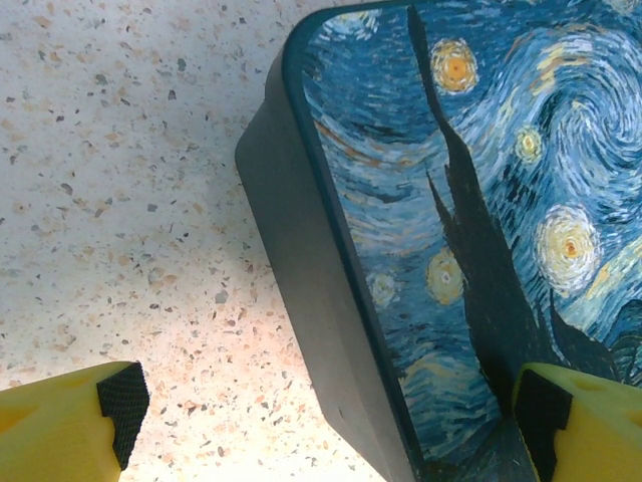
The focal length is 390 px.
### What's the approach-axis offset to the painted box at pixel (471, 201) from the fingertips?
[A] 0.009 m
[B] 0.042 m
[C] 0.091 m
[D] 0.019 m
D

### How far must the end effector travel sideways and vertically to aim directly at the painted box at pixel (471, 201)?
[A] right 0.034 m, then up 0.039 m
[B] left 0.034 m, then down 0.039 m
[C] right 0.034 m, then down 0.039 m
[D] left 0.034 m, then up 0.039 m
A

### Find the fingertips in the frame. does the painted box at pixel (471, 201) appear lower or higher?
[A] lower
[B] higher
B

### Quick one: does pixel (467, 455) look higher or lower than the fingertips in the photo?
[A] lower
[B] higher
A

